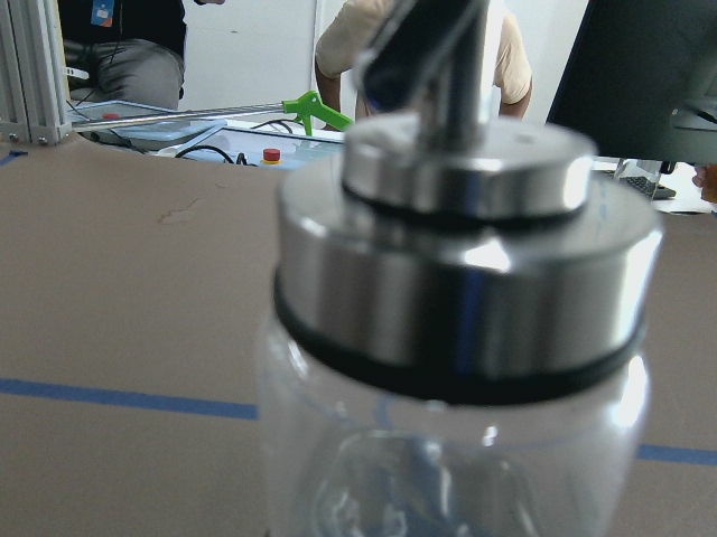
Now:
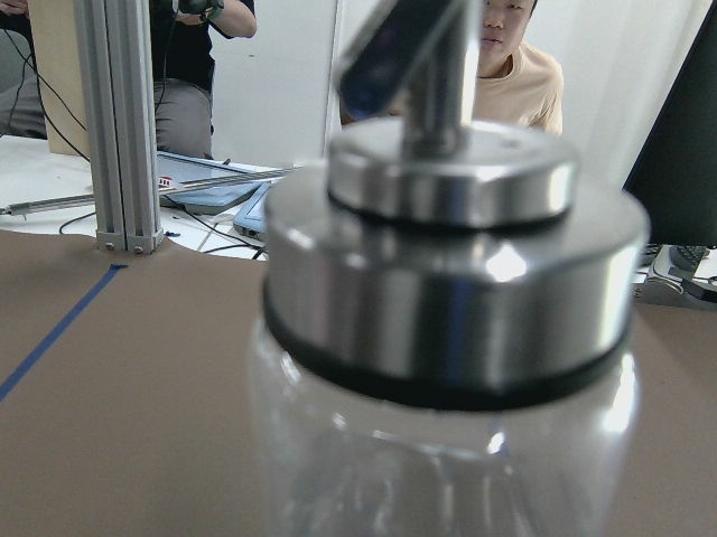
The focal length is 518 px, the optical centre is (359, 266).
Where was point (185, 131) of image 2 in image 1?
[148, 86]
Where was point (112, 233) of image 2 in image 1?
[15, 123]
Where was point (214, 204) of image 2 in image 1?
[160, 138]
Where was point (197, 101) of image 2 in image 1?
[164, 60]
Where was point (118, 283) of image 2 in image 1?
[15, 168]
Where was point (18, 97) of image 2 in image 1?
out of view
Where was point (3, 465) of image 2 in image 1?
out of view
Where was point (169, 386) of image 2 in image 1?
[30, 233]
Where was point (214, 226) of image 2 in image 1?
hidden
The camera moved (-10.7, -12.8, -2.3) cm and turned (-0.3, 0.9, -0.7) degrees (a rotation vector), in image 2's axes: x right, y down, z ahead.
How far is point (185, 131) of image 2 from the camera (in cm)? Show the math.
Same point in image 1: (148, 86)
Lens distortion: small
With the camera's turn undone = (148, 86) rotated by (0.3, -0.9, 0.7) degrees = (140, 79)
Disparity in y = 79 - 131 = -52 px
Pixels from centre = 79 - 266 = -187 px
Depth = (focal length * move down - pixels from centre * move ahead) / disparity = (518 * (-12.8) - (-187) * (-2.3)) / (-52) = (-6630.4 - 430.1) / (-52) = -7060.5 / (-52) = 135.8 cm
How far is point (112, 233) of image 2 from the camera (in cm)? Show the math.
Same point in image 1: (15, 123)
Lens distortion: small
With the camera's turn undone = (15, 123) rotated by (0.3, -0.9, 0.7) degrees = (4, 114)
Disparity in y = 114 - 233 = -119 px
Pixels from centre = 114 - 266 = -152 px
Depth = (focal length * move down - pixels from centre * move ahead) / disparity = (518 * (-12.8) - (-152) * (-2.3)) / (-119) = (-6630.4 - 349.6) / (-119) = -6980 / (-119) = 58.7 cm
